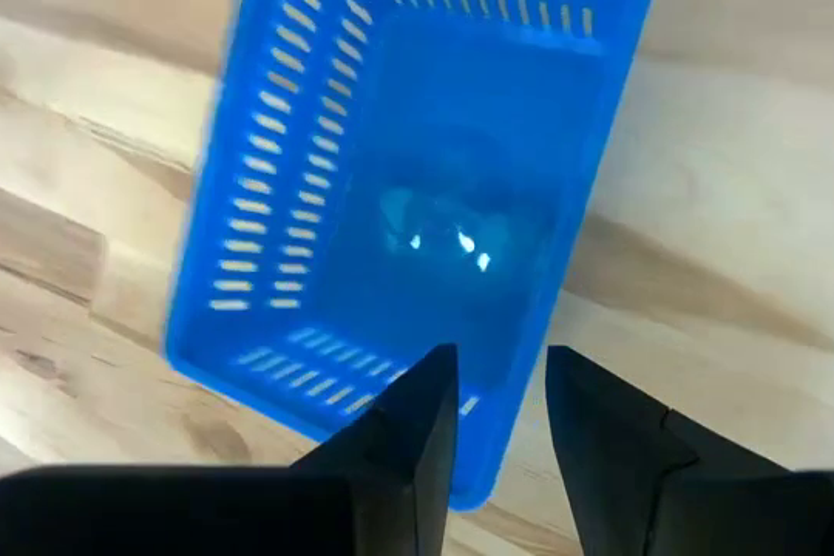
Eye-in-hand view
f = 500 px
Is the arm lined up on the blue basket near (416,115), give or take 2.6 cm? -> no
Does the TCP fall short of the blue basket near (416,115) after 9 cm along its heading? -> yes
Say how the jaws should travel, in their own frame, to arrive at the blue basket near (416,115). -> left by 3.0 cm, up by 5.0 cm and forward by 11.0 cm
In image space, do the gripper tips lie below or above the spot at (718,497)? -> above
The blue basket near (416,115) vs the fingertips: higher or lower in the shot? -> higher
